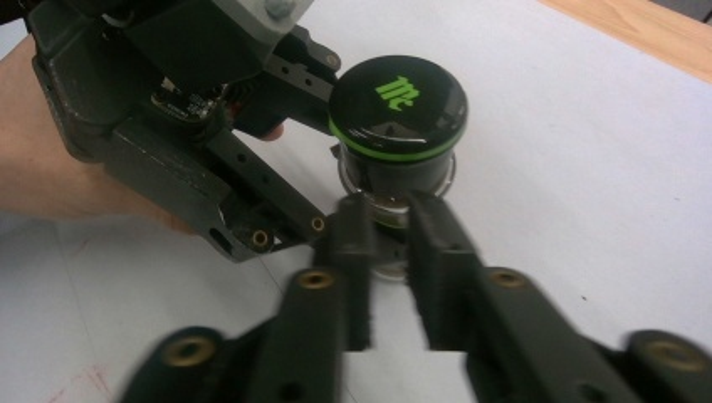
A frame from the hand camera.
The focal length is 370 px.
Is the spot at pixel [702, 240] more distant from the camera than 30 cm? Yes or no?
No.
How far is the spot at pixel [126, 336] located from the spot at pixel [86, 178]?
Looks like 9.7 cm.
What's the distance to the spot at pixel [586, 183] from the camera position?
20.7 cm, roughly.
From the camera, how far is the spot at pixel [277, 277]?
It's 19.3 cm away.
